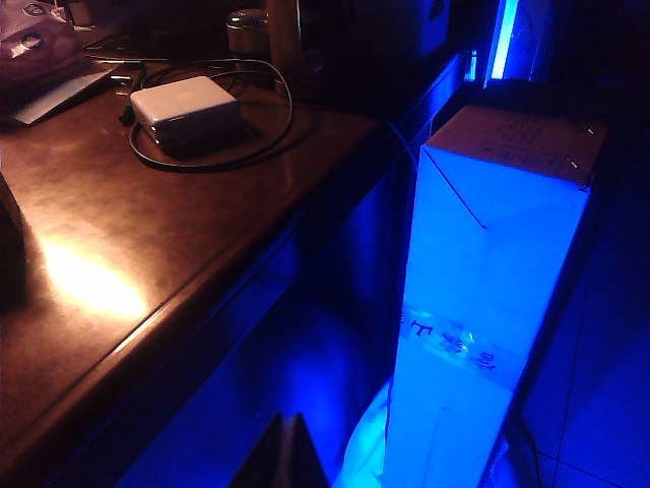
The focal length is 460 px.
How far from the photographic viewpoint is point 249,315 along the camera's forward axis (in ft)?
1.004

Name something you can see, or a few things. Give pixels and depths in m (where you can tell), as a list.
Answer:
- tall blue-lit cardboard box (489, 295): 0.375 m
- looped dark cable (290, 100)

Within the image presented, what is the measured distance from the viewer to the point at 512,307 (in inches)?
14.57

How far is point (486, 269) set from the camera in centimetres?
36.4

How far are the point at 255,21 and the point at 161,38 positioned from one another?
0.570ft

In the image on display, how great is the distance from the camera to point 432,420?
508 millimetres

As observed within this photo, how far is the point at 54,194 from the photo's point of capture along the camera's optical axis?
0.358 meters

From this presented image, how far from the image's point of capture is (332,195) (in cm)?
37.6

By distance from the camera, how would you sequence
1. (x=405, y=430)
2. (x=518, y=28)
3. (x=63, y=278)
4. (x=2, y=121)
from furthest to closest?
(x=518, y=28), (x=405, y=430), (x=2, y=121), (x=63, y=278)

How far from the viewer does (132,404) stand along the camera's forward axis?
0.232 m

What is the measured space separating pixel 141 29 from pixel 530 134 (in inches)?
22.23

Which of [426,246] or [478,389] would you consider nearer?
[426,246]

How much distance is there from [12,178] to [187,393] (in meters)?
0.254

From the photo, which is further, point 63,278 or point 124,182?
point 124,182

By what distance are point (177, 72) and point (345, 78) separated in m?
0.214

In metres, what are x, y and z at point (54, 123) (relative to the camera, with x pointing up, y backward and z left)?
(0.119, -0.466, 0.278)

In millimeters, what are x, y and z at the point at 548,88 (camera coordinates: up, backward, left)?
(139, -421, -198)

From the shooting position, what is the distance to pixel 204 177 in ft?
1.220
